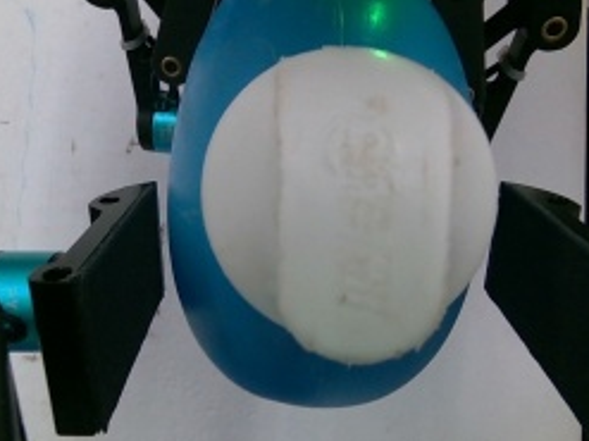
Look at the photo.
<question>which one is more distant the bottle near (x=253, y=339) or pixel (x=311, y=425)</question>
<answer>Pixel (x=311, y=425) lies farther out.</answer>
